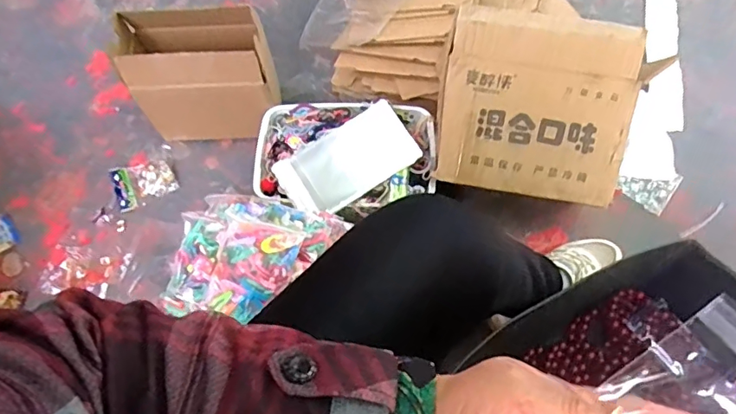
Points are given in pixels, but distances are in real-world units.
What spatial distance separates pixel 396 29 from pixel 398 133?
0.243 metres

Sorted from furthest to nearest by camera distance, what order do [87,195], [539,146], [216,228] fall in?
[87,195]
[539,146]
[216,228]

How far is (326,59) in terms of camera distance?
104.7cm

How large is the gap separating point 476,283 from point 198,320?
0.857 ft

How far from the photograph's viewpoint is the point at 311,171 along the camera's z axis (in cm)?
79.2

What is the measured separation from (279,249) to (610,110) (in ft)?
1.716

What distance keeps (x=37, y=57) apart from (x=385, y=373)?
1098mm

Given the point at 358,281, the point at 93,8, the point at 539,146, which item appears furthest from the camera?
the point at 93,8

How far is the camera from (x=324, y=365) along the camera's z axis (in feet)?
0.884

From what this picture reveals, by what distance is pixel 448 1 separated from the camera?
36.85 inches

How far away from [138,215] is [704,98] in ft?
3.590

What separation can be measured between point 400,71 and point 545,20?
0.279 metres

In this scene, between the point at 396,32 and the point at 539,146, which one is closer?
the point at 539,146

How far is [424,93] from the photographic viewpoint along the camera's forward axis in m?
0.930

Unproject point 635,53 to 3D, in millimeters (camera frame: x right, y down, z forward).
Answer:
(389, -223, 727)

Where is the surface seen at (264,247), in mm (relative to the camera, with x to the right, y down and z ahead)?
(-128, 50, 618)

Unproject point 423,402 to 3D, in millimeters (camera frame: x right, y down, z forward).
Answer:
(29, 101, 259)

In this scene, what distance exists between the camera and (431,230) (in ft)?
1.460

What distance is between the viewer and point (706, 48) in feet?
3.410

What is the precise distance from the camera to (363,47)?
0.917 m

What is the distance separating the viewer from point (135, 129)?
96.4 centimetres

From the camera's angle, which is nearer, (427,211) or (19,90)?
(427,211)

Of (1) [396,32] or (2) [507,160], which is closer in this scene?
(2) [507,160]
